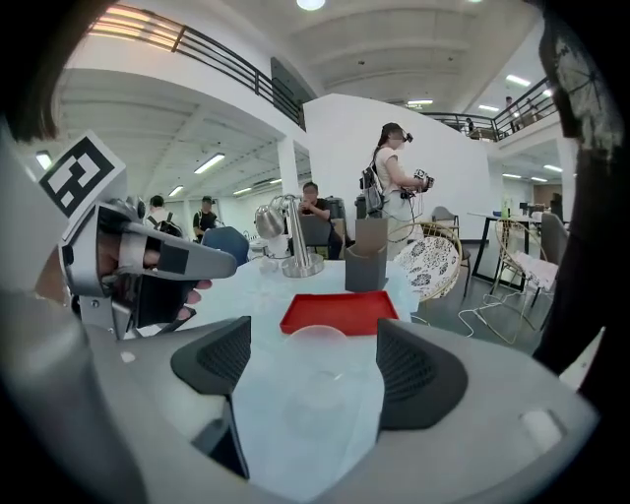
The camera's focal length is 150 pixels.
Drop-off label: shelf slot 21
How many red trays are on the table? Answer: Just one.
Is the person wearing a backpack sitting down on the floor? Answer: No, the person with the backpack is standing.
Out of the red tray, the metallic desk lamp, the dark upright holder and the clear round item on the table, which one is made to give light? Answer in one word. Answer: Lamp
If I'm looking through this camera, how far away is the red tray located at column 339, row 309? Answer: 27.4 centimeters
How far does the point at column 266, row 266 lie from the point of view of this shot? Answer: 51.8 centimeters
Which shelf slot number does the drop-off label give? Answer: Slot 21
